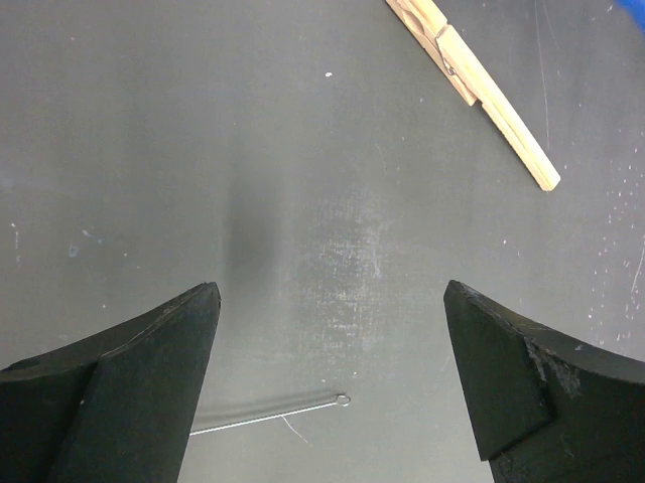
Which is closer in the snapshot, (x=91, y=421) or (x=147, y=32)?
(x=91, y=421)

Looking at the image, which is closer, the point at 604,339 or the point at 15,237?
the point at 15,237

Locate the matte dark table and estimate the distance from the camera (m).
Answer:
(152, 151), 0.202 m

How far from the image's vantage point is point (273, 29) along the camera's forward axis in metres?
0.22

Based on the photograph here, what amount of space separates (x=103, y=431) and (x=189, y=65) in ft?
0.60

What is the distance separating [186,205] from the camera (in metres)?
0.21

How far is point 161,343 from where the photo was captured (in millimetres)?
100

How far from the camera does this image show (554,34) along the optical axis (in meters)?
0.28

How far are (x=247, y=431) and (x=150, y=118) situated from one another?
0.603 ft

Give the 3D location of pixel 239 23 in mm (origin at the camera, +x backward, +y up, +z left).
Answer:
(-211, 118, 48)

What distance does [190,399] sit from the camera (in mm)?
121

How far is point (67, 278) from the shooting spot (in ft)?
0.64

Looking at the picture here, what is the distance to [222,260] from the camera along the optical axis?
219 mm

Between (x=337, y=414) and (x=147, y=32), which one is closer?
(x=147, y=32)

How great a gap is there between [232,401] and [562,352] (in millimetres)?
193

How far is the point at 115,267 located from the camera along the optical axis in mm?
201

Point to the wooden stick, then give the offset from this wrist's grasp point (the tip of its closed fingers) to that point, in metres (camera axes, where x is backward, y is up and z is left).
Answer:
(474, 85), offset (-0.098, 0.119, -0.092)

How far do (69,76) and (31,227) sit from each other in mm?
75

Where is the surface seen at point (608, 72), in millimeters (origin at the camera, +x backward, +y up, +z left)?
(-302, 132, -218)
